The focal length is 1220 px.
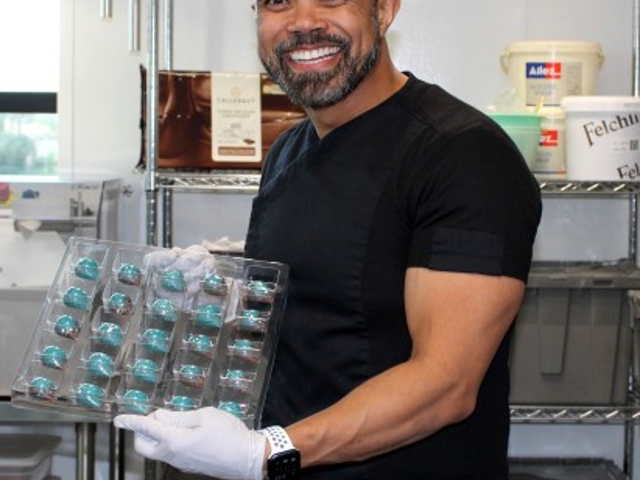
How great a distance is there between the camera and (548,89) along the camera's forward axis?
302cm

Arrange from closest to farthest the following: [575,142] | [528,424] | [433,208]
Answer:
1. [433,208]
2. [575,142]
3. [528,424]

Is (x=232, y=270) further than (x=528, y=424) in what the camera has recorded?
No

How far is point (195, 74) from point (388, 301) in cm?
153

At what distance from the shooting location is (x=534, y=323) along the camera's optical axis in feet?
9.96

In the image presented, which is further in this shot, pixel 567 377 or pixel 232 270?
pixel 567 377

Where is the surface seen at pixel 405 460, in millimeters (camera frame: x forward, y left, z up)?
(1636, -114, -294)

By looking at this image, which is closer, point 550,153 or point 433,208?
point 433,208

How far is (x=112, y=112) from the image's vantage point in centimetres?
344

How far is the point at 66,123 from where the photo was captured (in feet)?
11.3

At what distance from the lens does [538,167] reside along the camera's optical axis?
2996 millimetres

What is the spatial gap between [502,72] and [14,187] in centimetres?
137

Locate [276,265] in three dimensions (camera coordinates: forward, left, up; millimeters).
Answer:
(1730, 62, -36)

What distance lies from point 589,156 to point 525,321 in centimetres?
44

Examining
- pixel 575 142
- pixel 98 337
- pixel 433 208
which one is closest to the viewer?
pixel 433 208

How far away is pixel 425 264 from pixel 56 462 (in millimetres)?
2326

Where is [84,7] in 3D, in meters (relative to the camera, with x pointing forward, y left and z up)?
(3.41, 0.66, 0.65)

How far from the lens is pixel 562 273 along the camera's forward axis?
3054 mm

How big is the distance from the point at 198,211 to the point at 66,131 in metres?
0.44

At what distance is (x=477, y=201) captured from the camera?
1.50 meters

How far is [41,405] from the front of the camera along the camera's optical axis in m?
1.80

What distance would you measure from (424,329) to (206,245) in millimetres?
1416

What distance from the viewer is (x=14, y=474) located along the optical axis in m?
3.08
